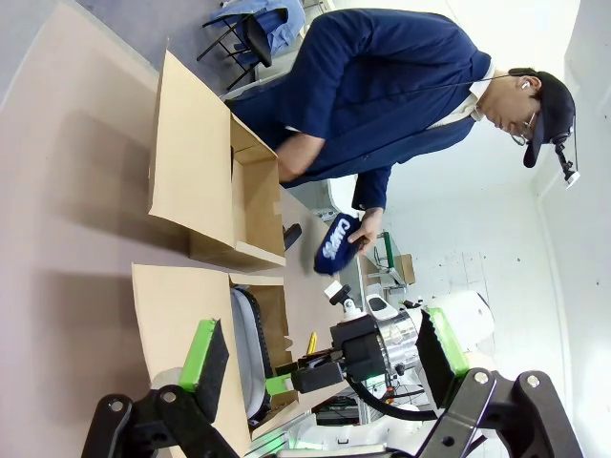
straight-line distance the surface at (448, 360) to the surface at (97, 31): 55.0 centimeters
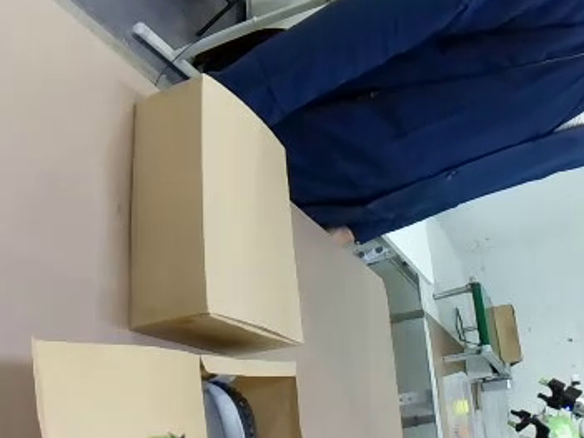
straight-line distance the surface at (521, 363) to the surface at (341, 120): 295.5 centimeters
